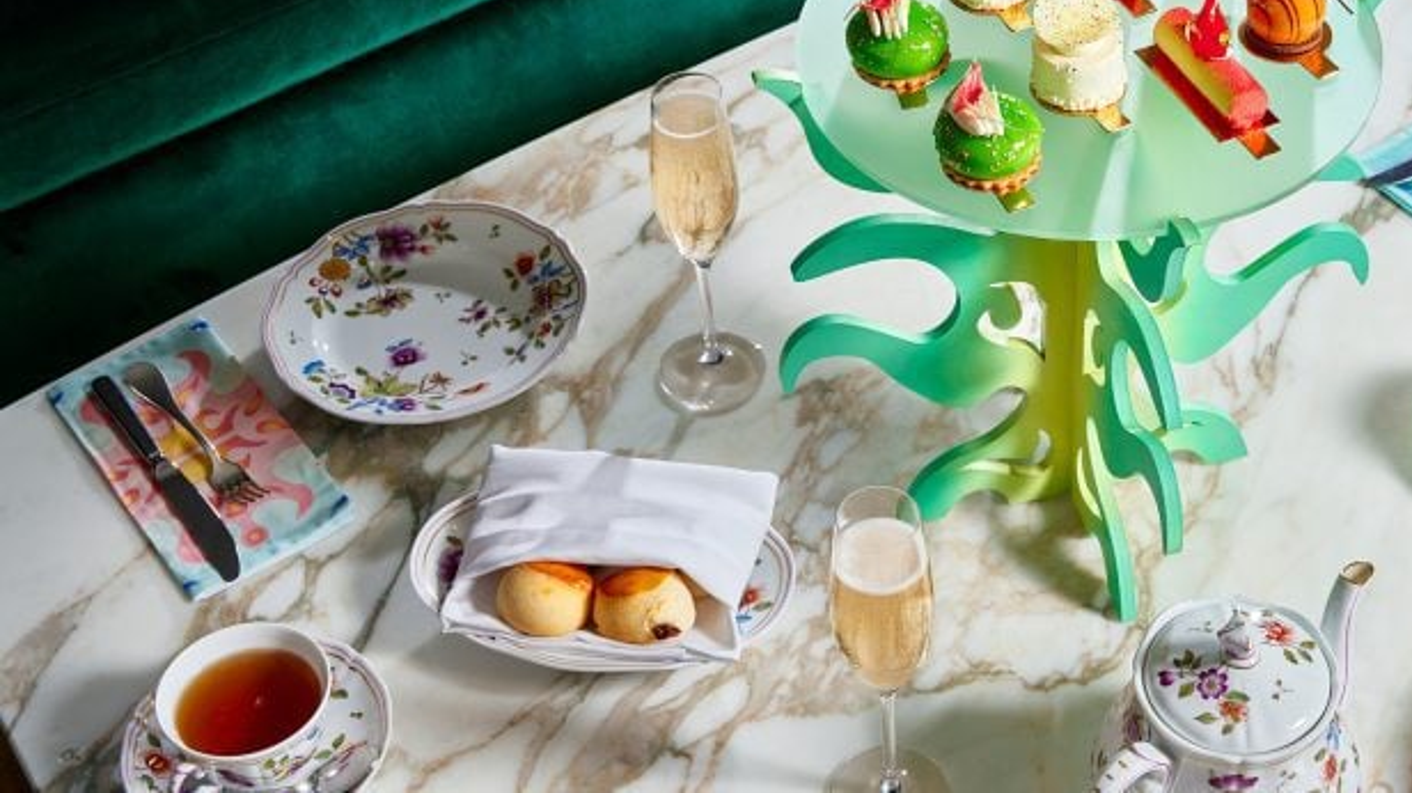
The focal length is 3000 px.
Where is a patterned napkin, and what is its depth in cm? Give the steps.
Pixel: (232, 434)
Endpoints: (92, 363), (312, 542)
Span in the image = sqrt((312 - 92)^2 + (542 - 363)^2) = 284 px
True span: about 18.0 cm
Distance = focal length * true span / span in the image = 3000 * 18.0 / 284 = 190.1 cm
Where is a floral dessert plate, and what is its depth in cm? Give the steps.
Pixel: (574, 658)
Endpoints: (409, 571), (775, 617)
Span in the image = sqrt((775 - 409)^2 + (617 - 571)^2) = 369 px
True span: about 22.3 cm
Distance = focal length * true span / span in the image = 3000 * 22.3 / 369 = 181.3 cm
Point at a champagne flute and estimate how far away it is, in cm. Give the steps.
Pixel: (700, 237)
Endpoints: (684, 74), (714, 411)
Span in the image = sqrt((714 - 684)^2 + (411 - 74)^2) = 338 px
True span: about 21.0 cm
Distance = focal length * true span / span in the image = 3000 * 21.0 / 338 = 186.4 cm
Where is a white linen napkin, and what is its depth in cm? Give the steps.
Pixel: (613, 535)
Endpoints: (468, 539), (764, 535)
Span in the image = sqrt((764 - 468)^2 + (539 - 535)^2) = 296 px
True span: about 17.7 cm
Distance = focal length * true span / span in the image = 3000 * 17.7 / 296 = 179.4 cm
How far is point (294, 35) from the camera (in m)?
2.382
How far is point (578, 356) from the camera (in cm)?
198.3
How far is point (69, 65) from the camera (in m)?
2.273
